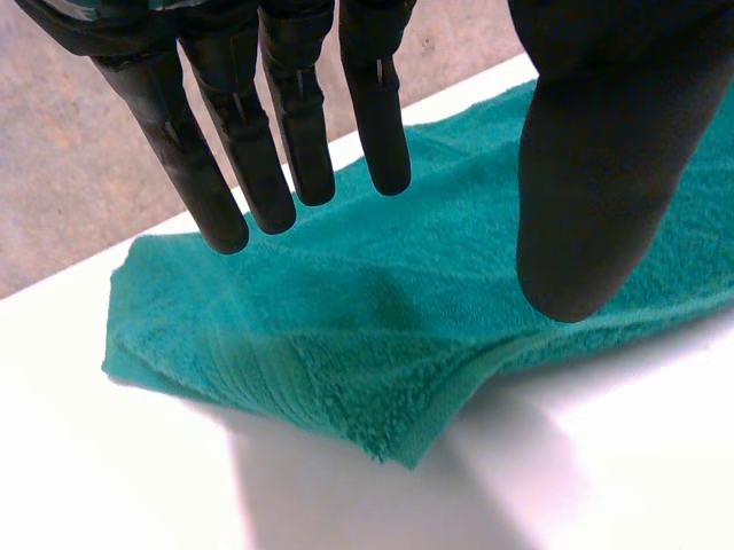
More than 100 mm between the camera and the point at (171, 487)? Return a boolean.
true

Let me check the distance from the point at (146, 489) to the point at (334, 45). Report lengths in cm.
62.4 cm

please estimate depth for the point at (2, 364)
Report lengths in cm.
36.1 cm

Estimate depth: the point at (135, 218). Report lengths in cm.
61.5 cm

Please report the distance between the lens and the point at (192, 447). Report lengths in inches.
7.6 in

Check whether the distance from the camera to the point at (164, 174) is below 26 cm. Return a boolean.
false

